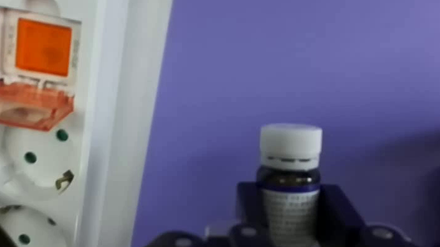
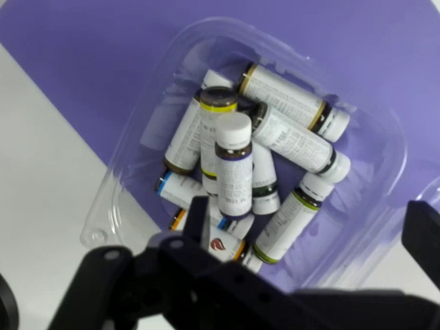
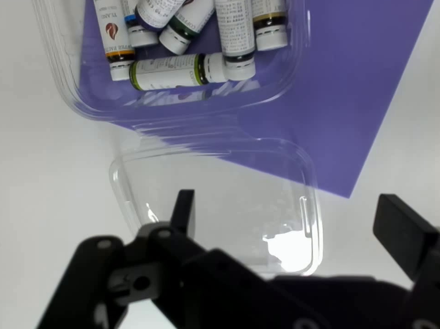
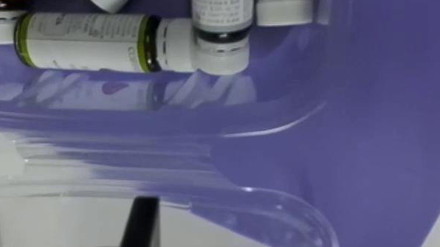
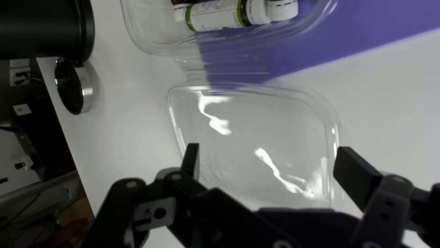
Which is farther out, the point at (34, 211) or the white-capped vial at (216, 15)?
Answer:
Farther: the point at (34, 211)
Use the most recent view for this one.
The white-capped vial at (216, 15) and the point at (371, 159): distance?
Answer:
I'd say 0.171m.
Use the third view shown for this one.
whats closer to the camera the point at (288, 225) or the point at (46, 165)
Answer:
Going with the point at (288, 225).
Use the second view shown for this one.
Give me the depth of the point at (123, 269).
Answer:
About 0.103m.
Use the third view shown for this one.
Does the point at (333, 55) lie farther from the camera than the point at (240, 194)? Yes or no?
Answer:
No.
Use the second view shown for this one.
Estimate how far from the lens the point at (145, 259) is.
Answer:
About 0.116m from the camera.
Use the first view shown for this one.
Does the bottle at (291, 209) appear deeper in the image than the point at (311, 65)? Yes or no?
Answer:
No.
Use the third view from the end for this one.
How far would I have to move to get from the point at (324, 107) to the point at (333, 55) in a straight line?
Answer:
Estimated: 0.038m.
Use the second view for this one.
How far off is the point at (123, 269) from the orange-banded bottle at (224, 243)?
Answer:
Somewhere around 0.182m.
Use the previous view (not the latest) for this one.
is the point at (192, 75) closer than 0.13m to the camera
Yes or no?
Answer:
No.
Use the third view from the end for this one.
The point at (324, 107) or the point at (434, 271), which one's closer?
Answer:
The point at (434, 271) sits closer.
